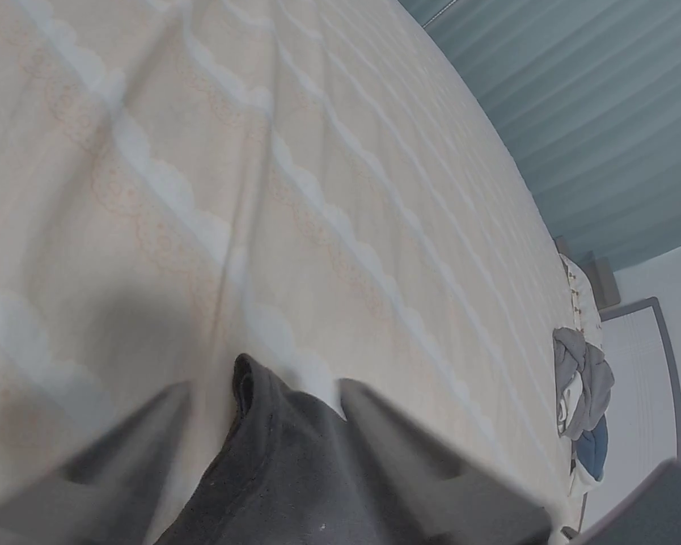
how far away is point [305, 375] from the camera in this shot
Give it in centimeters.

Roughly 13.0 centimeters from the viewpoint.

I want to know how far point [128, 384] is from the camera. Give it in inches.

Somewhere near 3.0 inches.

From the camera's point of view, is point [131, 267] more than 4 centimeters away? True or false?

true

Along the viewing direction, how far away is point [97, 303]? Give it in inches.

Depth: 2.9 inches.

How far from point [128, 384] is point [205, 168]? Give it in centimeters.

That's roughly 9.2 centimeters.

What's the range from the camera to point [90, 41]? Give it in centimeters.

Looks like 7.9 centimeters.

